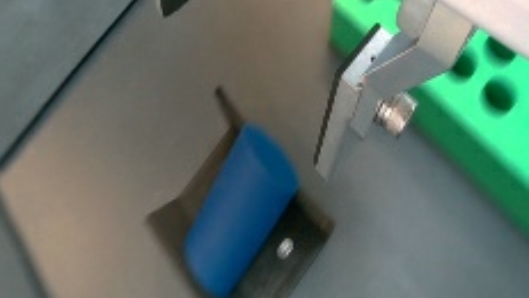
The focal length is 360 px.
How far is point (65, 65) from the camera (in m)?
0.396
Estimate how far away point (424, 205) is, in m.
0.306
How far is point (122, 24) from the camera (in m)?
0.411
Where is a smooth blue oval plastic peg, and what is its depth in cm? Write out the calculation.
Pixel: (257, 182)
Edge pixels: (209, 197), (270, 228)
Span in the image = √((270 - 209)² + (228 - 197)²) = 68 px
Real span ≈ 5.1 cm
Distance from the camera = focal length · real span / span in the image = 360 · 5.1 / 68 = 27.0 cm
